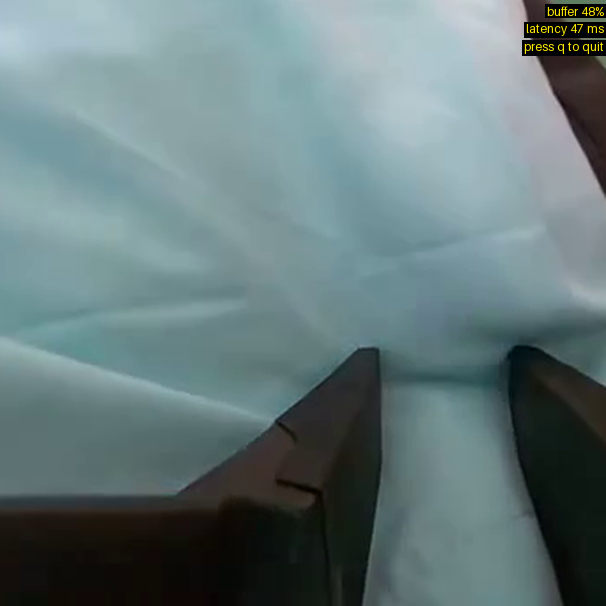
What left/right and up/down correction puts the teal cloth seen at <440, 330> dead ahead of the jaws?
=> left: 0.1 centimetres, then up: 0.9 centimetres
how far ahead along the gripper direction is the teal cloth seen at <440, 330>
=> 0.7 centimetres
